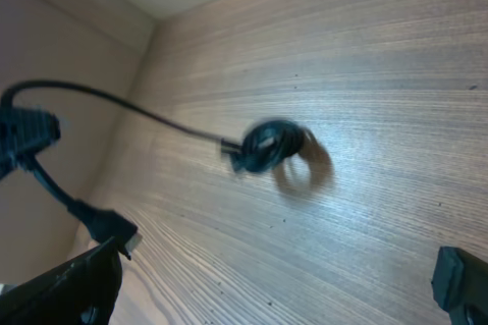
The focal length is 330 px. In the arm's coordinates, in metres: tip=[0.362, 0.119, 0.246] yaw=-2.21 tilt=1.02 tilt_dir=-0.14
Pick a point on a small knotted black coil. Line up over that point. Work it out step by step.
Small knotted black coil: pixel (270, 147)
Spot straight below the gripper: (471, 279)
Gap right in the image ~ -0.187 m
Gap up in the image ~ 0.154 m
Image right, in the arm's axes = (cos(yaw), sin(yaw)) = (cos(-2.21), sin(-2.21)) = (-0.597, -0.803)
Image up, in the arm's axes = (-sin(yaw), cos(yaw)) = (0.803, -0.597)
Move = gap right * image right + gap up * image up = -0.187 * (-0.597, -0.803) + 0.154 * (0.803, -0.597) = (0.235, 0.058) m
New position = tip + move = (0.362, 0.119) + (0.235, 0.058) = (0.597, 0.177) m
Length of the move = sqrt(0.235**2 + 0.058**2) = 0.242 m
Lined up already (within 0.02 m)? 0.242 >= 0.02, so no
